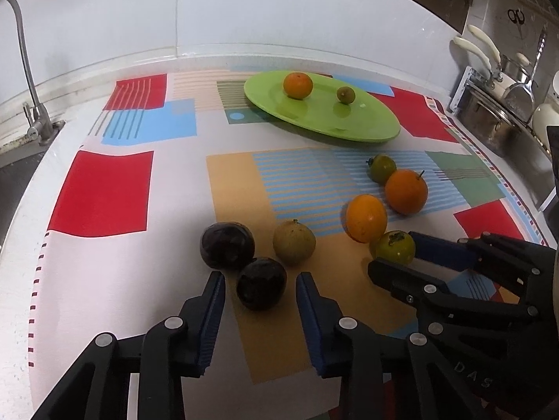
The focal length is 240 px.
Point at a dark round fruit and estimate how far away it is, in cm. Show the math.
Pixel: (262, 280)
Edge pixels: (238, 276), (283, 291)
Size in pixels = sqrt((283 - 238)^2 + (291 - 276)^2) = 47 px
True size: about 2.3 cm
Depth = focal length * true size / size in pixels = 240 * 2.3 / 47 = 11.7 cm
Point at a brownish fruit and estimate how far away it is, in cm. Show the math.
Pixel: (294, 240)
Edge pixels: (281, 224), (305, 260)
Size in pixels = sqrt((305 - 281)^2 + (260 - 224)^2) = 43 px
True size: about 2.6 cm
Depth = focal length * true size / size in pixels = 240 * 2.6 / 43 = 14.5 cm
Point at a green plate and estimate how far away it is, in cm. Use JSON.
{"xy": [366, 120], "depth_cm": 29.0}
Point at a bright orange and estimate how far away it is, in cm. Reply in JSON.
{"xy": [366, 213], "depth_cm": 15.0}
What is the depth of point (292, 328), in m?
0.123
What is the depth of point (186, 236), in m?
0.154
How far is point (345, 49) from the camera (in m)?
0.361
